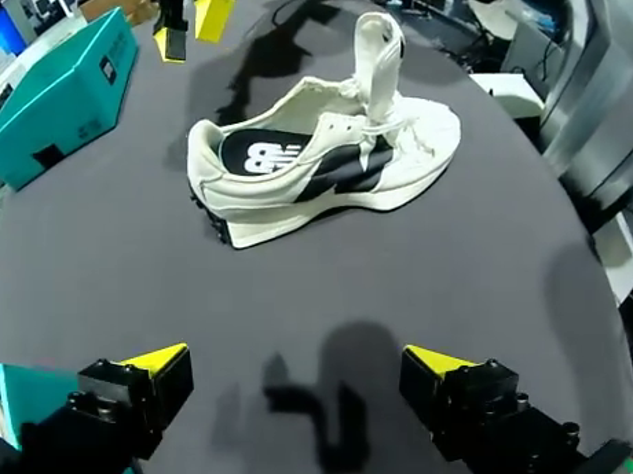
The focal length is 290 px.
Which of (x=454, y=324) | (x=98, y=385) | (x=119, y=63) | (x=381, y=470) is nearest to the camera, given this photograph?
(x=98, y=385)

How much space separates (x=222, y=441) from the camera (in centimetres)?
20.3

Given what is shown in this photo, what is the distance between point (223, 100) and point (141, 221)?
0.705 feet

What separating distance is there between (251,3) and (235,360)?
0.838 m

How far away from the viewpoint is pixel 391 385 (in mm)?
223

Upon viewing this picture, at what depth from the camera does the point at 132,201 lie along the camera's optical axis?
31.6 centimetres

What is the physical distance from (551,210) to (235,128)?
382 mm

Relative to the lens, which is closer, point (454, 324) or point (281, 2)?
point (454, 324)

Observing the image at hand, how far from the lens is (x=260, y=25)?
50.6 centimetres

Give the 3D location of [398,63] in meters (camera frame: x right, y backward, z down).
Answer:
(0.057, -0.171, -0.121)

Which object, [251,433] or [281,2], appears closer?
[251,433]

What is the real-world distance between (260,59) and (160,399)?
0.513m

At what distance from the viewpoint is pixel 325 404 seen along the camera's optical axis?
219mm

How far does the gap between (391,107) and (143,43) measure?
0.739 metres

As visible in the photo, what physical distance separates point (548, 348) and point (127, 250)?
0.482 m

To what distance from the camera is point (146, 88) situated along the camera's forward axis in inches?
16.88

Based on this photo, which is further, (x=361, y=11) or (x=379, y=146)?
(x=361, y=11)

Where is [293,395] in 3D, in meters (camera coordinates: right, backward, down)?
(-0.019, -0.223, 0.135)

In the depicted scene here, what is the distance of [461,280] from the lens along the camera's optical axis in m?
0.259

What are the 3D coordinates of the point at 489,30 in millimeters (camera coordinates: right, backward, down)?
(1251, -1423, -1497)

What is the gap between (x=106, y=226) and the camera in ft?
0.993

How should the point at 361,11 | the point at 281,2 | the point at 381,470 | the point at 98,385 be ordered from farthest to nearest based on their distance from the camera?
the point at 281,2 → the point at 361,11 → the point at 381,470 → the point at 98,385

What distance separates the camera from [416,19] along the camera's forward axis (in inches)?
73.09
